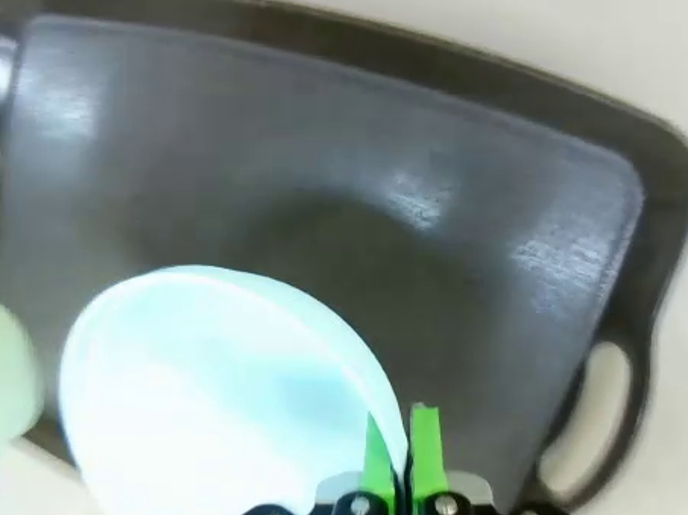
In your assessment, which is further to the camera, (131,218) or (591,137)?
(131,218)

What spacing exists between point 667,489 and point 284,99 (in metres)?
0.29

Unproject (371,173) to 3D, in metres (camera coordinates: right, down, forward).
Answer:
(0.012, -0.038, 0.249)

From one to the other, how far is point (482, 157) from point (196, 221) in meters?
0.14

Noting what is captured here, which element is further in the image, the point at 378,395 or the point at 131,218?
the point at 131,218

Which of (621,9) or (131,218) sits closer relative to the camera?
(621,9)

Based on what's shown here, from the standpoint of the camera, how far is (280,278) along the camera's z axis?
0.27 metres

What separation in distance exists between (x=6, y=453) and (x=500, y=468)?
36.8 centimetres

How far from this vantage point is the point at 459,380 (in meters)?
0.26

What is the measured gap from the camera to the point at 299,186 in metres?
0.26

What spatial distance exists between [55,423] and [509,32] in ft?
1.16

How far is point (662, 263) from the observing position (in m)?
0.21

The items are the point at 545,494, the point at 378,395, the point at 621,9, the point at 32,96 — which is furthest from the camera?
the point at 32,96

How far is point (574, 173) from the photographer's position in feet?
0.75

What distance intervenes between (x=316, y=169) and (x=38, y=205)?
0.18 metres

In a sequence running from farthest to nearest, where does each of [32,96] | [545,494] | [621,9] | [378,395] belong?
[32,96] → [545,494] → [621,9] → [378,395]

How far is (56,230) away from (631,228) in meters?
0.31

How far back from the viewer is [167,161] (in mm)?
270

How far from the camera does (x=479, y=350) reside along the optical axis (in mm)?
256

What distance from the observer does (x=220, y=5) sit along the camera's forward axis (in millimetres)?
227

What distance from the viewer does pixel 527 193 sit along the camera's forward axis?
235 millimetres

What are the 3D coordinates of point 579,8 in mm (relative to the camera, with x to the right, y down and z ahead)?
(101, -113, 212)

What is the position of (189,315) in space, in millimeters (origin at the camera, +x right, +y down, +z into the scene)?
(-42, 15, 143)
